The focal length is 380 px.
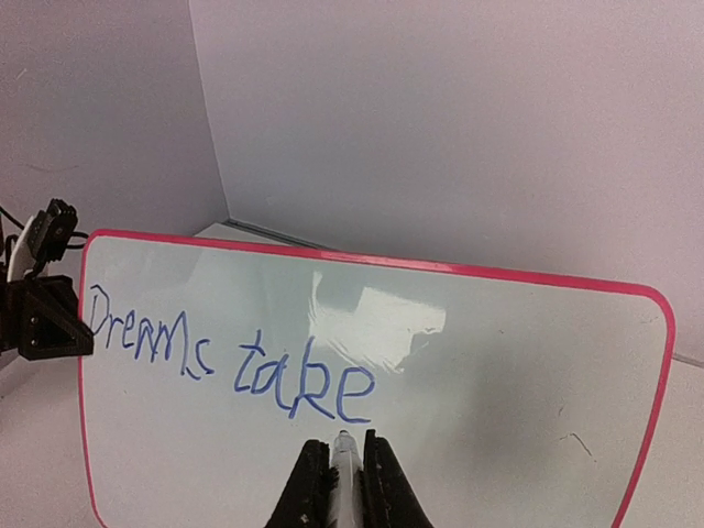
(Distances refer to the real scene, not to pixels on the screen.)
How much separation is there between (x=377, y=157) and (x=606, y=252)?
0.371 meters

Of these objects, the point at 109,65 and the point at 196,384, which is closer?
the point at 196,384

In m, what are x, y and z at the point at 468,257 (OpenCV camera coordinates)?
(0.197, -0.009, 0.579)

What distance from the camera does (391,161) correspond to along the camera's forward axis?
1.864 ft

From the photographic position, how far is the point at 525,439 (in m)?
0.168

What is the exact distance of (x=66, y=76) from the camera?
18.98 inches

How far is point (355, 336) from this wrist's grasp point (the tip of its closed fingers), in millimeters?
107

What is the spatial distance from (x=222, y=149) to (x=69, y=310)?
1.945 ft

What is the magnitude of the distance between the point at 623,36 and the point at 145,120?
78.9cm

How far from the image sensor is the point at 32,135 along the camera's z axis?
466 mm

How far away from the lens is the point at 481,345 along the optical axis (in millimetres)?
179

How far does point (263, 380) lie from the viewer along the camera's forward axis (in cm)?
21.5

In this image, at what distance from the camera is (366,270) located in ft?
0.657

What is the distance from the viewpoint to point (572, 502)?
0.510 feet

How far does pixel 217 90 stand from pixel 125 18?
0.820 feet

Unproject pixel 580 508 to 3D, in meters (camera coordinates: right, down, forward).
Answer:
(0.133, 0.138, 0.153)

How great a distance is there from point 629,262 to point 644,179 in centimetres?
12.0

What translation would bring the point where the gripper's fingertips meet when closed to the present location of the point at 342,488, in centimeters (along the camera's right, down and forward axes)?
(-0.3, -0.1, -2.0)

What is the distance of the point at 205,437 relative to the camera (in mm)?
227

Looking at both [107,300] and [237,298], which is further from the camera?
[107,300]

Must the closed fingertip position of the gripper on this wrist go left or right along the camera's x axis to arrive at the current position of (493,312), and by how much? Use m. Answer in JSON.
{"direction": "right", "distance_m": 0.073}

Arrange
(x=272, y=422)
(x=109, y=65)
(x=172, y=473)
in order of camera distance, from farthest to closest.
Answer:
(x=109, y=65) → (x=172, y=473) → (x=272, y=422)

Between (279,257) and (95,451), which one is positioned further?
(95,451)

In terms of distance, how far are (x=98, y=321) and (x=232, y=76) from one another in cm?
57.2

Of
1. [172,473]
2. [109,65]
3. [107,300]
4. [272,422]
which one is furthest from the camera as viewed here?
[109,65]

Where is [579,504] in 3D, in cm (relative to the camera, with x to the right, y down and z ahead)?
(13.2, 13.5, 15.4)

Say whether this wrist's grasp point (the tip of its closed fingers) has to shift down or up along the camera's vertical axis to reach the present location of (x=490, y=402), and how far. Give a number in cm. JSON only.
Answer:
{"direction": "down", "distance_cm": 2.0}
